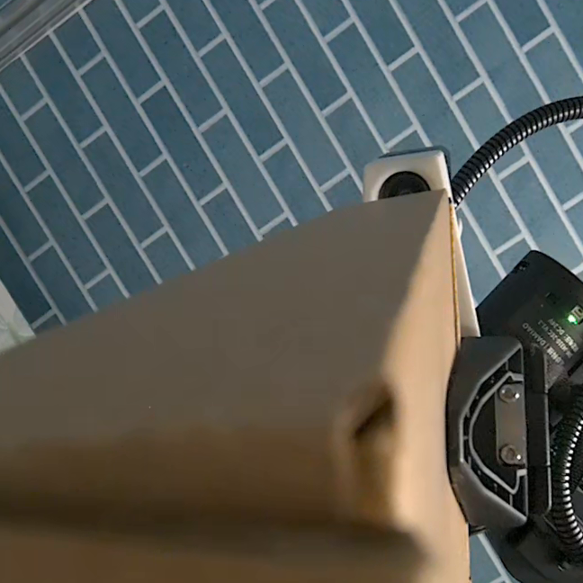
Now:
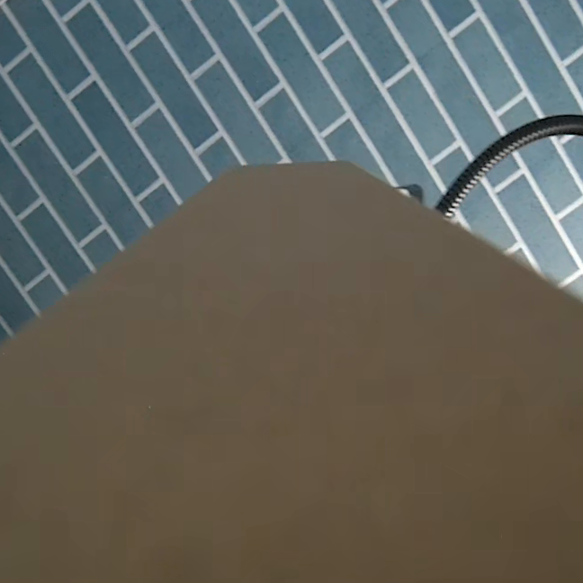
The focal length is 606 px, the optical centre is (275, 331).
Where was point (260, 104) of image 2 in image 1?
[326, 113]
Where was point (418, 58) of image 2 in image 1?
[489, 71]
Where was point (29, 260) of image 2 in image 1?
[91, 259]
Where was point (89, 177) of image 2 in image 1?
[154, 180]
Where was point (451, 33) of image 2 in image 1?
[524, 48]
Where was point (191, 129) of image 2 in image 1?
[256, 135]
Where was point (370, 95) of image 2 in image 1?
[438, 107]
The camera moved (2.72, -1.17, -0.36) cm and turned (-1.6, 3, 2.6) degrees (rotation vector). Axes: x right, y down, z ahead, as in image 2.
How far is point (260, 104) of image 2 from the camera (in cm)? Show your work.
Match in image 1: (326, 113)
Lens distortion: small, but non-square pixels can throw off triangulation
Depth by eye ≈ 66.9 cm
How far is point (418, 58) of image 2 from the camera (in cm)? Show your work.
Match in image 1: (489, 71)
Lens distortion: small, but non-square pixels can throw off triangulation
Depth by eye ≈ 65.8 cm
